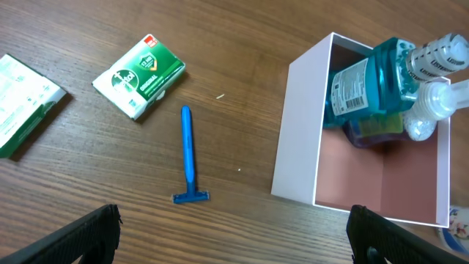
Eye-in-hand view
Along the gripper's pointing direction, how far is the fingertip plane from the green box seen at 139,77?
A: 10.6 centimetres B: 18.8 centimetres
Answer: B
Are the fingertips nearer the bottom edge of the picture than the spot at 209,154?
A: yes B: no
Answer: A
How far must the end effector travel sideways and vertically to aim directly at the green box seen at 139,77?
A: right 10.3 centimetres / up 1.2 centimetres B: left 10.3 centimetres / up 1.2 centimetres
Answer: B
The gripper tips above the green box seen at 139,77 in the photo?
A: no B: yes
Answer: A
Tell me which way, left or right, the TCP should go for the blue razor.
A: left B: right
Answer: A
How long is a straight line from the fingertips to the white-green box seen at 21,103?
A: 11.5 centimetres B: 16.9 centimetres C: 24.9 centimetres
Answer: C
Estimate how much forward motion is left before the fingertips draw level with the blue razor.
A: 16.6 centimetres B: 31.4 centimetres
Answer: A
